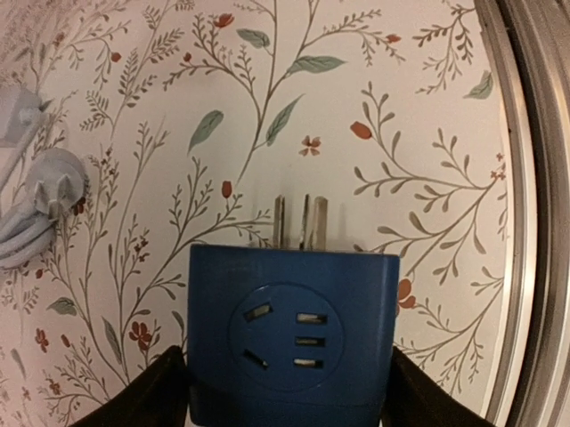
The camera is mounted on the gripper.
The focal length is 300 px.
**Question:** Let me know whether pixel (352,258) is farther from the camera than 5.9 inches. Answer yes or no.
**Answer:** No

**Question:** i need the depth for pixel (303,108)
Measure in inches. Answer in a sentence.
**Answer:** In this image, the depth of pixel (303,108) is roughly 5.7 inches.

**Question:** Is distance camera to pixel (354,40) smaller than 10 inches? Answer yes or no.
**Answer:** Yes

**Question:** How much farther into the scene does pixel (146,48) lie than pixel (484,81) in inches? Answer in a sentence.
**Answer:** Depth-wise, pixel (146,48) exceeds pixel (484,81) by 1.4 inches.

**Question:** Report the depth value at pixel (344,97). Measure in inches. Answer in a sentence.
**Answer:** The camera's distance to pixel (344,97) comes out to 5.6 inches.

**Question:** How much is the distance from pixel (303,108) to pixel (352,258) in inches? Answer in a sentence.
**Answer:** The straight-line distance between pixel (303,108) and pixel (352,258) is 3.7 inches.

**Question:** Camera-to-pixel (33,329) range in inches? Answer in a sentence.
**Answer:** Pixel (33,329) is at a depth of 6.1 inches.

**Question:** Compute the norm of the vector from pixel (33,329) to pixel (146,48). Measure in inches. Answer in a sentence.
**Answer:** The Euclidean distance from pixel (33,329) to pixel (146,48) measures 8.3 inches.

